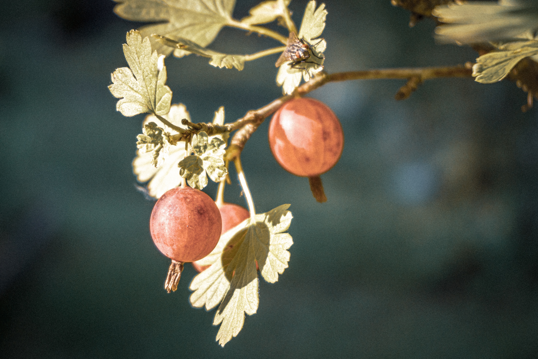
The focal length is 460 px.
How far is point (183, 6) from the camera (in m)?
0.11
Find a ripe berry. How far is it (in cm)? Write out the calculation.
Pixel: (306, 139)
Endpoints: (294, 98), (323, 201)
Apparent size = √((323 − 294)² + (201 − 98)²) = 107 px
Actual size ≈ 2.2 cm
Distance = focal length × actual size ÷ apparent size = 460 × 2.2 ÷ 107 = 9.5 cm
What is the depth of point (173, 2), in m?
0.11
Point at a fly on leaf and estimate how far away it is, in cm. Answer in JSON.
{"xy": [295, 52], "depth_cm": 8.2}
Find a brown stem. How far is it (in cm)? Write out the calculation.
Pixel: (308, 87)
Endpoints: (172, 139), (471, 70)
Apparent size = √((471 − 172)² + (139 − 70)²) = 307 px
Actual size ≈ 6.7 cm
Distance = focal length × actual size ÷ apparent size = 460 × 6.7 ÷ 307 = 10.0 cm
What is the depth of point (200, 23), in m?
0.11
